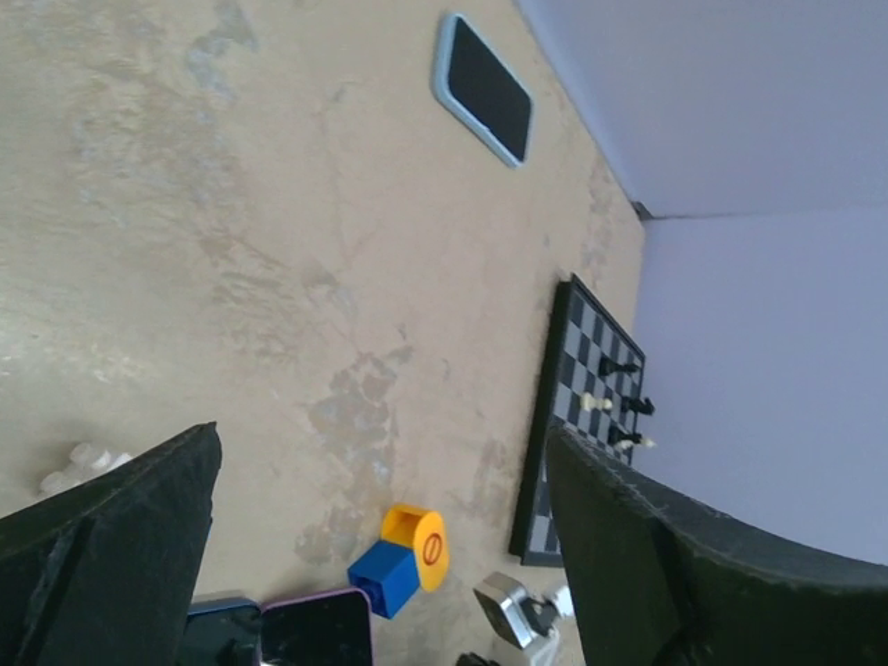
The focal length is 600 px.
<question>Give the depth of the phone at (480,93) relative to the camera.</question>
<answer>0.510m</answer>
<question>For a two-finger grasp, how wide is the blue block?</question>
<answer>0.041m</answer>
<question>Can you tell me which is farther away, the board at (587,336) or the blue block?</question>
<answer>the board</answer>
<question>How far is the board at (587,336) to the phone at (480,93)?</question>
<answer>0.324m</answer>
